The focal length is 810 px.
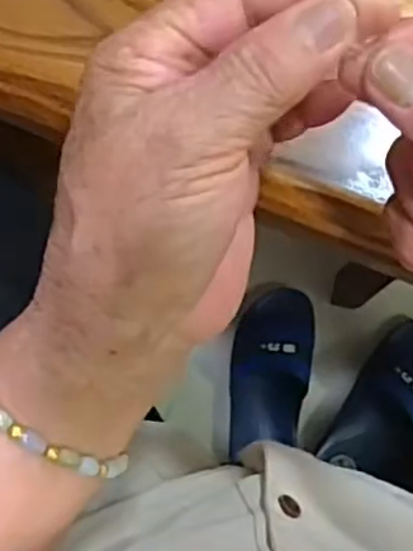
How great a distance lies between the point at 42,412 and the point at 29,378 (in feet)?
0.035

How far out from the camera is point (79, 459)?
24.8 centimetres

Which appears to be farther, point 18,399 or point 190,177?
point 18,399

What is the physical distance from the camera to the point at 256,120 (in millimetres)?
218

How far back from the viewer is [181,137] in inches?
8.33

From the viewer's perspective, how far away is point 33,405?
0.772 feet

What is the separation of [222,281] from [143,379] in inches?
1.52

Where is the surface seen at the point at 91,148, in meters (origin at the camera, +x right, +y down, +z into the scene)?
(-0.031, -0.034, 0.220)

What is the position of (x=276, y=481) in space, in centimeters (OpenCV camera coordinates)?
(3.0, 9.0, 34.8)

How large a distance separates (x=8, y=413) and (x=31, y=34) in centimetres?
19.6

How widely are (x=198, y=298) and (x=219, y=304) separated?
19 mm

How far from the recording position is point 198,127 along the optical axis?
21.3 cm

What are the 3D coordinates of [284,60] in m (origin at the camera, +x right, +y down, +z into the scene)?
(0.021, -0.057, 0.219)

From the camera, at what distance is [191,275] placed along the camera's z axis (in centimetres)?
22.3

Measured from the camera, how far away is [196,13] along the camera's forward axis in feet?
0.752

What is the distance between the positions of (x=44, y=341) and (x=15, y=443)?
3.4 centimetres

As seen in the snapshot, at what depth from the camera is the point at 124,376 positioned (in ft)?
0.789

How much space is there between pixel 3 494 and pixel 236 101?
136mm

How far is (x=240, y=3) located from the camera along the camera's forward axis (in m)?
0.229
